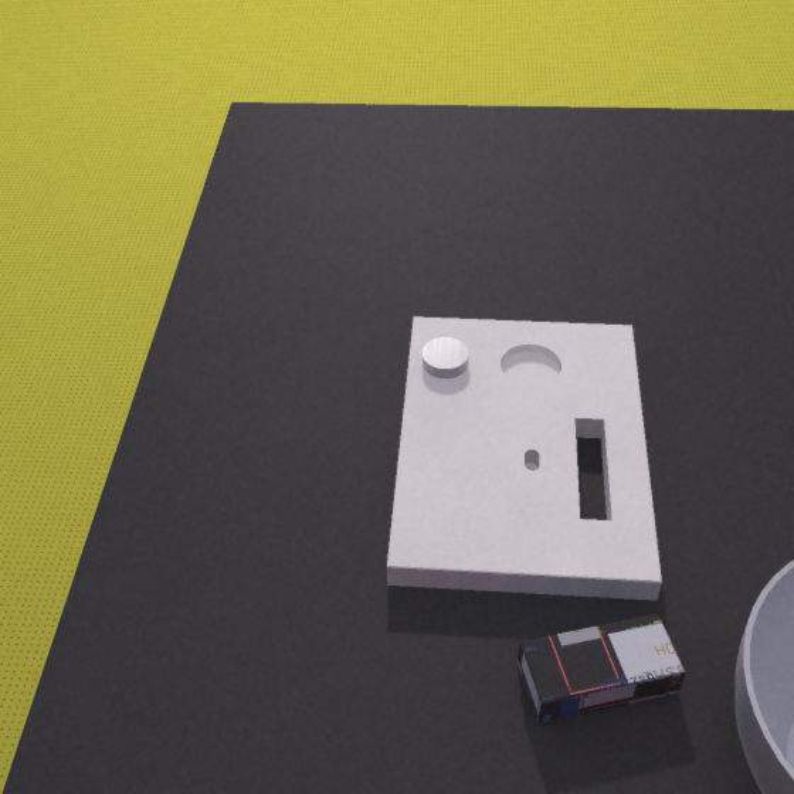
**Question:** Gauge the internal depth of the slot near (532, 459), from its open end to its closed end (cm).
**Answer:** 1 centimetre

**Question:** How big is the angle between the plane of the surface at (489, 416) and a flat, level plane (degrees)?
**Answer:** 0 degrees

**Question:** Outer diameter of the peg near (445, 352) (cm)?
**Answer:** 2 centimetres

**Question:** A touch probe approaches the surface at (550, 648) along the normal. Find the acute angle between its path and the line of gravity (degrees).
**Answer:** 0 degrees

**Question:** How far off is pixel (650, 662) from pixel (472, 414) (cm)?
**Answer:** 15 centimetres

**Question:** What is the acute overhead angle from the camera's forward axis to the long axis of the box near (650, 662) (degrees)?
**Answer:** 79 degrees

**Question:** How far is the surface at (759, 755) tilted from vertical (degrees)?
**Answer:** 4 degrees

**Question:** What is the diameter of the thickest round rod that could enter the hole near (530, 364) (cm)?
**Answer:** 3 centimetres

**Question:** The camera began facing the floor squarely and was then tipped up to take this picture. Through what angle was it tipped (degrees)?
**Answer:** 45 degrees

